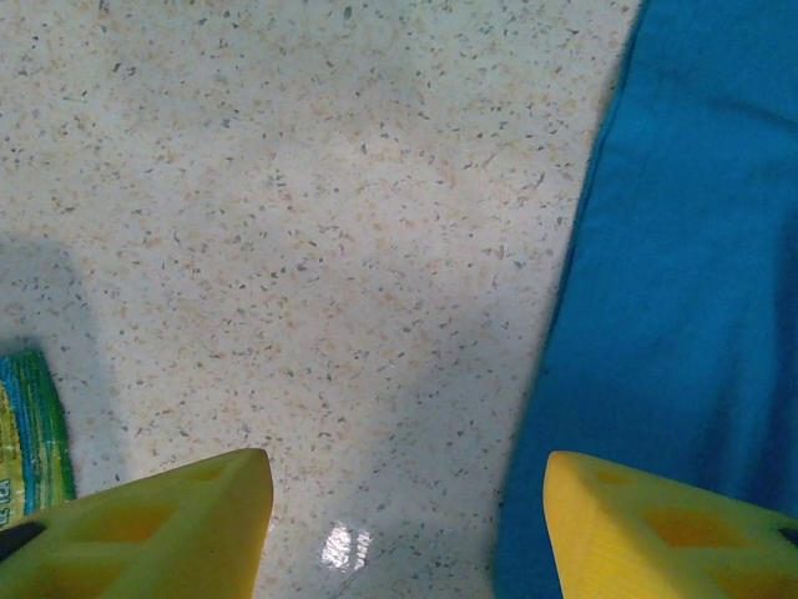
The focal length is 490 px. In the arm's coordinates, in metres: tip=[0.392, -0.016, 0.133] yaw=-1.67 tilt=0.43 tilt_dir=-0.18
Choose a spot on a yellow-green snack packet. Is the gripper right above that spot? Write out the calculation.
Yellow-green snack packet: pixel (28, 431)
Going straight down, the gripper lands at: (396, 364)
Offset right in the picture ≈ -0.157 m
Offset up in the picture ≈ -0.027 m
Picture right, in the arm's axes = (cos(yaw), sin(yaw)) = (cos(-1.67), sin(-1.67)) = (-0.099, -0.995)
Picture up, in the arm's axes = (-sin(yaw), cos(yaw)) = (0.995, -0.099)
Move = offset right × picture right + offset up × picture up = -0.157 × (-0.099, -0.995) + (-0.027) × (0.995, -0.099) = (-0.011, 0.159) m
Target = tip + move = (0.392, -0.016) + (-0.011, 0.159) = (0.381, 0.143) m
Length of the move = √((-0.011)² + 0.159²) = 0.159 m
Lined up (within 0.02 m)? 0.159 ≥ 0.02, so no
